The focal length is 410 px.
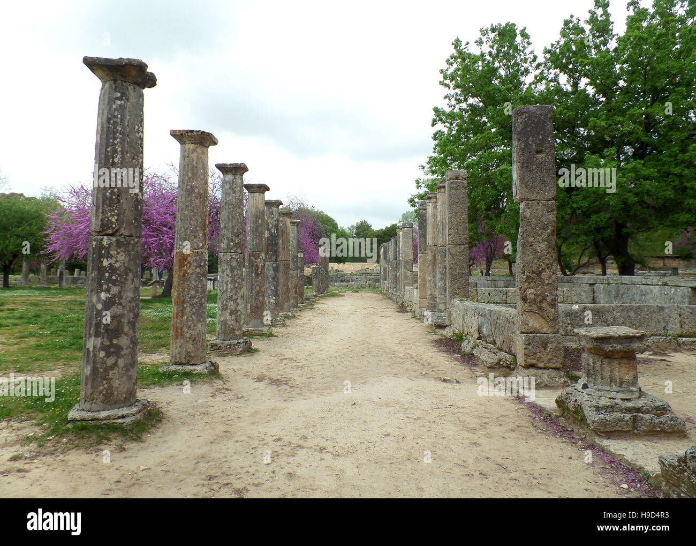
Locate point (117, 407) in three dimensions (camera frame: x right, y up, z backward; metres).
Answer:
(-2.44, -1.42, -4.39)

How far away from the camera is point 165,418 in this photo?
4.85 metres

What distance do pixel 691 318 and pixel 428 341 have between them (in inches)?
218

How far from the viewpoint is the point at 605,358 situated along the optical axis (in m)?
4.68

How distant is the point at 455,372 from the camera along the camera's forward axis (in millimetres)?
7359

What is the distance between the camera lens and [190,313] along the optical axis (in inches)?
269

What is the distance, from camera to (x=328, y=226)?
173ft

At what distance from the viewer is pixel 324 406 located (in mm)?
5375

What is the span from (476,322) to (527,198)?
3.36 metres

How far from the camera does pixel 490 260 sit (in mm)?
27672

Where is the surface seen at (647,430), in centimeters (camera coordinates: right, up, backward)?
(304, -160, -421)

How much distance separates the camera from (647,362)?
765cm

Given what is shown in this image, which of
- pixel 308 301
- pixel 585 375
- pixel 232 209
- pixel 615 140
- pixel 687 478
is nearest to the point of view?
pixel 687 478

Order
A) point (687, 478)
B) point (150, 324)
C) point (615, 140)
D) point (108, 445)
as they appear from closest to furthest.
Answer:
1. point (687, 478)
2. point (108, 445)
3. point (150, 324)
4. point (615, 140)

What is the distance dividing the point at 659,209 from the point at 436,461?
53.7ft

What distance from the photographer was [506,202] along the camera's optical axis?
19.3 metres

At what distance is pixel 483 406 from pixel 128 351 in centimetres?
432

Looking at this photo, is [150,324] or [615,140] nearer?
[150,324]

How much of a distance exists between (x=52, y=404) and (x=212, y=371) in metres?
2.31

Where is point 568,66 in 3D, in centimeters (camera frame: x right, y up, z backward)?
(963, 901, -1808)

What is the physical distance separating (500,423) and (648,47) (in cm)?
1688
